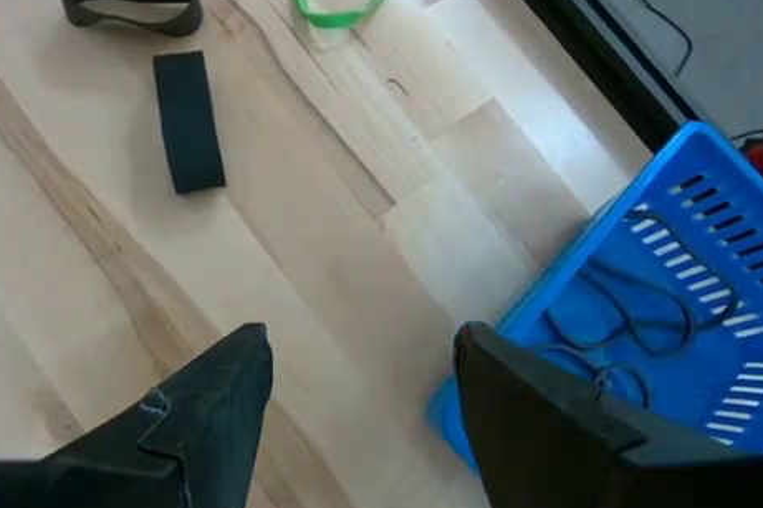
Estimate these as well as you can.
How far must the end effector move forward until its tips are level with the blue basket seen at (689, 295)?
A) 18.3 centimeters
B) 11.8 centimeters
B)
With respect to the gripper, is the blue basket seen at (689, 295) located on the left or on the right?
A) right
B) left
A)
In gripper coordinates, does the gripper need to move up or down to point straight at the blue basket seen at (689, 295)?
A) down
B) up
A)
